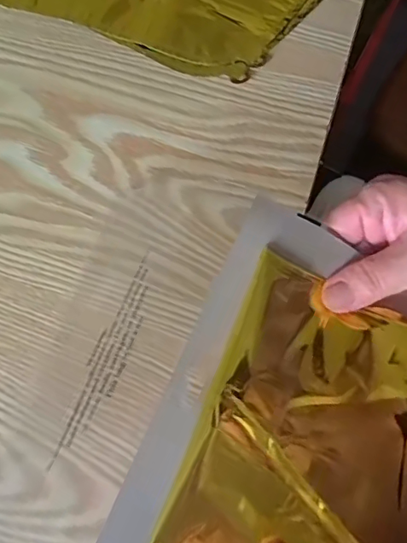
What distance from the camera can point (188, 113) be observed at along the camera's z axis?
0.371 meters

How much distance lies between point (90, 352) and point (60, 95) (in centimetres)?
18.7

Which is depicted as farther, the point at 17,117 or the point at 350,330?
the point at 17,117

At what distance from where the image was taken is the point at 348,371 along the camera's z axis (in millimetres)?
283

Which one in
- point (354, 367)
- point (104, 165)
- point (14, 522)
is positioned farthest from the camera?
point (104, 165)

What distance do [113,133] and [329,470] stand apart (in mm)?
245

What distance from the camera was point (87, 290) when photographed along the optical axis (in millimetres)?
344

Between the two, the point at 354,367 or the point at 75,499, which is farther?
the point at 75,499

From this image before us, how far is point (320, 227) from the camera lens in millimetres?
289

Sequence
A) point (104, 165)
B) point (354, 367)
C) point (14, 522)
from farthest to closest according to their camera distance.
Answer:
point (104, 165), point (14, 522), point (354, 367)

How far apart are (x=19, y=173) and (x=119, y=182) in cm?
7.1

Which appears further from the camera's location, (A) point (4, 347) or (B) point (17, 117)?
(B) point (17, 117)

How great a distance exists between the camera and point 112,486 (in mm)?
319

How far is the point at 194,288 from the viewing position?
13.44 inches

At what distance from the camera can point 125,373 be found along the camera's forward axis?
0.333 metres

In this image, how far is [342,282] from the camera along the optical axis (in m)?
0.283

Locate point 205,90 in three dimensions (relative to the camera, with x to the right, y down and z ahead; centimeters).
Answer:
(0.1, -13.5, 37.6)

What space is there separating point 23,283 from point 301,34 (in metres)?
0.271

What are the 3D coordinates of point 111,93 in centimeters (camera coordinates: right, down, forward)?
(-6.8, -13.2, 37.6)

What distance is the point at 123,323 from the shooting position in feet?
1.110

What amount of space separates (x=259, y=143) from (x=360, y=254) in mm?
113

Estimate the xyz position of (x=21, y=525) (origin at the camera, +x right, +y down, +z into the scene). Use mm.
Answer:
(-99, 134, 317)

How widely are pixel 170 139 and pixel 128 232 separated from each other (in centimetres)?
7.4
